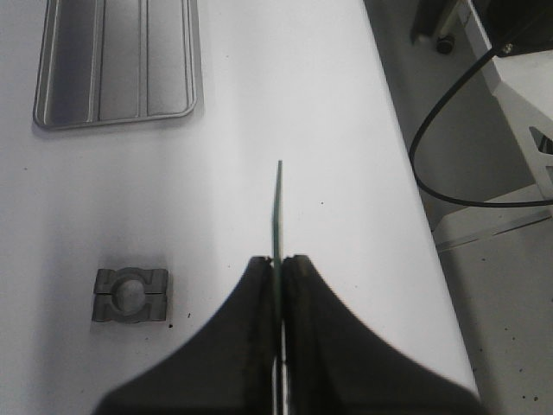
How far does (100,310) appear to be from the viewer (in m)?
0.310

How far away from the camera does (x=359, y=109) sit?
0.388 meters

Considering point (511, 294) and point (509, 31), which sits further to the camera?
point (511, 294)

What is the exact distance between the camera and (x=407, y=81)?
1.225 meters

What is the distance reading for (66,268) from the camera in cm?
33.4

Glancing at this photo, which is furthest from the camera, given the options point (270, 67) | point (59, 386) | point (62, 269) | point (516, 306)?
point (516, 306)

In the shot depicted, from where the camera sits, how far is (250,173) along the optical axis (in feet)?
1.197

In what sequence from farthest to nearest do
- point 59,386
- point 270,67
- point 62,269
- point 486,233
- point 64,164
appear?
point 486,233 → point 270,67 → point 64,164 → point 62,269 → point 59,386

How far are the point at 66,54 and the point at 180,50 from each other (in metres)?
0.111

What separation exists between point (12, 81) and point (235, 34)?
0.217 metres

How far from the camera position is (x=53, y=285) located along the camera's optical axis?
0.329 meters

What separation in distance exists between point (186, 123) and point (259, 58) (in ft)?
0.323

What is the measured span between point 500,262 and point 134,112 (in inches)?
22.47

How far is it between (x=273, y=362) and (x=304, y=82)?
1.148 ft

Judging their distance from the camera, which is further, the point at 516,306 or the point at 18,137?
the point at 516,306

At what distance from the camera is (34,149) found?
1.236 ft

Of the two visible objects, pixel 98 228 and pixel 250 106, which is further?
pixel 250 106

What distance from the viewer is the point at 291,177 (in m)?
0.362

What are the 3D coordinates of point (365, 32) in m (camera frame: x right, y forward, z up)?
(0.087, 0.425, 0.155)

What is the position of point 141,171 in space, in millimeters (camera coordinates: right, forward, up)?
(-117, 367, 14)

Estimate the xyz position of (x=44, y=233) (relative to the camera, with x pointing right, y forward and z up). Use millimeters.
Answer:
(-188, 346, -37)

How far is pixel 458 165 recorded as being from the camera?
3.677ft

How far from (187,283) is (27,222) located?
0.475 ft
